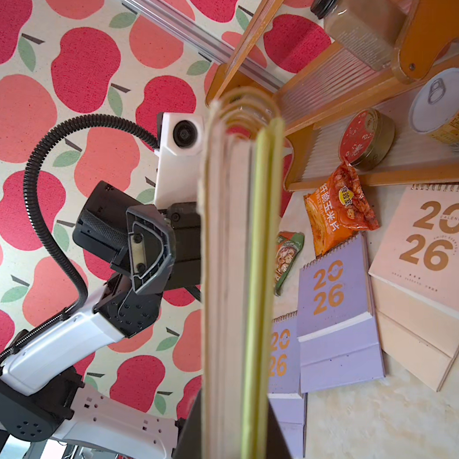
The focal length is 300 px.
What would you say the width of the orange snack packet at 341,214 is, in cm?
10.8
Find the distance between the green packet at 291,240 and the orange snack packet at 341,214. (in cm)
21.3
